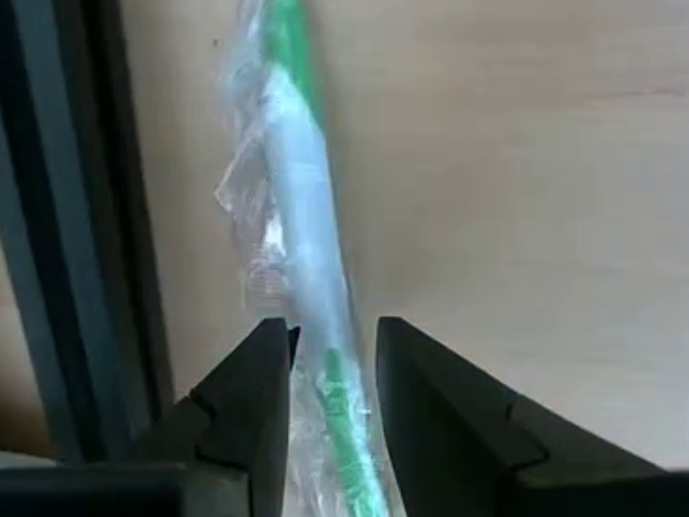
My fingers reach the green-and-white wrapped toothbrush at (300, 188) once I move 0.5 centimetres left, 2.7 centimetres up and 0.3 centimetres forward.
